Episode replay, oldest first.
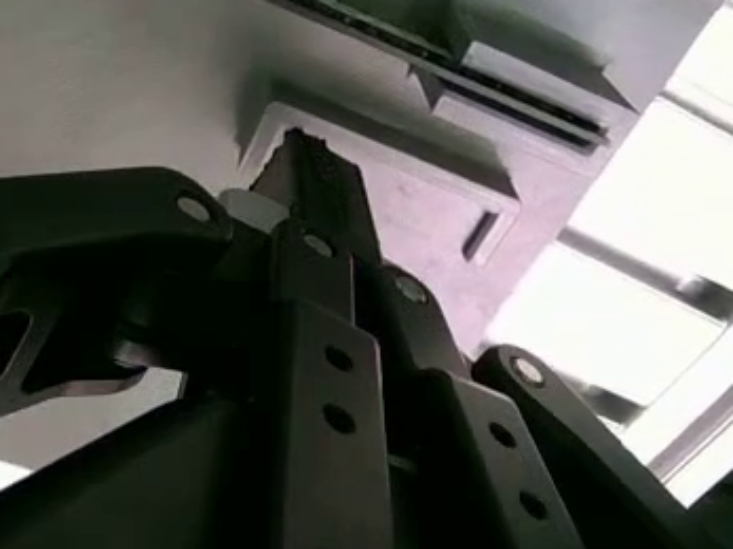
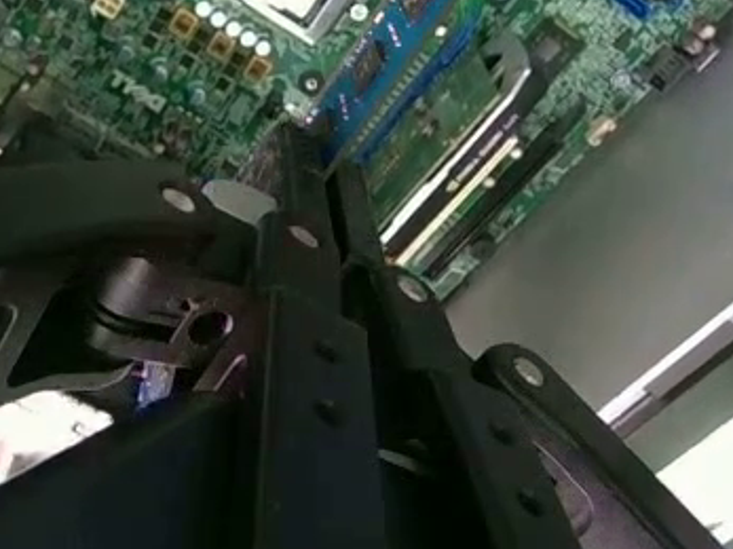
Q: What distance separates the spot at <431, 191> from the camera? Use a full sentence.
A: The range from the camera to the spot at <431, 191> is 0.312 m.
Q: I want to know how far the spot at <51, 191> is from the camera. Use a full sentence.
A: The spot at <51, 191> lies at roughly 0.099 m from the camera.
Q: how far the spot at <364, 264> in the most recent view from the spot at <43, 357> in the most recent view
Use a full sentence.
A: A straight line from the spot at <364, 264> in the most recent view to the spot at <43, 357> in the most recent view would be 0.053 m long.
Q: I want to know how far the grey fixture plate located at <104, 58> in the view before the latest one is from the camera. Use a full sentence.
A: The distance between the lens and the grey fixture plate located at <104, 58> in the view before the latest one is 0.164 m.
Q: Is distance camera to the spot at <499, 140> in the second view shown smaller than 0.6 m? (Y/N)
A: Y.
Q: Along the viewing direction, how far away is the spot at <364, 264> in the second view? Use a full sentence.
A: Looking through the camera, the spot at <364, 264> in the second view is about 0.136 m away.
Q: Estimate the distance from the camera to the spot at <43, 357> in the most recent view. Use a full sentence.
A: The distance from the camera to the spot at <43, 357> in the most recent view comes out to 0.104 m.
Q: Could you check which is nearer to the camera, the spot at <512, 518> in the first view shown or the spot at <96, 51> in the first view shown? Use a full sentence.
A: Of the spot at <512, 518> in the first view shown and the spot at <96, 51> in the first view shown, the shallower in depth is the spot at <512, 518> in the first view shown.
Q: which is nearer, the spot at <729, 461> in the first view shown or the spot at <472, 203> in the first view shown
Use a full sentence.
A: Between the spot at <472, 203> in the first view shown and the spot at <729, 461> in the first view shown, the nearer to the camera turns out to be the spot at <472, 203> in the first view shown.
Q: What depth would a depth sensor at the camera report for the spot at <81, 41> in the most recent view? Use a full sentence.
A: The range from the camera to the spot at <81, 41> in the most recent view is 0.343 m.
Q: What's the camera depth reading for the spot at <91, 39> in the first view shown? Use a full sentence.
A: Measured from the camera, the spot at <91, 39> in the first view shown is 0.161 m away.
